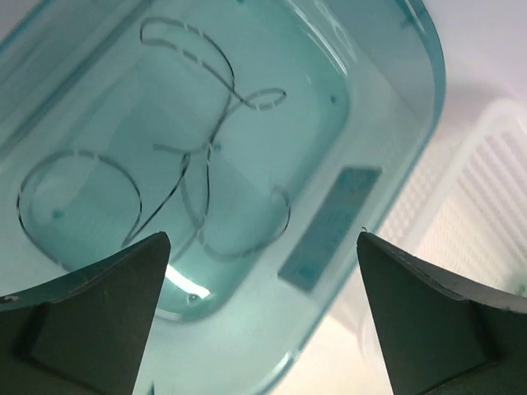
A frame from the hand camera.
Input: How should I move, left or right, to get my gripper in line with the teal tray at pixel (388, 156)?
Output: right
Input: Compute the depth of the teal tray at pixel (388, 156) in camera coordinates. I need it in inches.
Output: 11.1
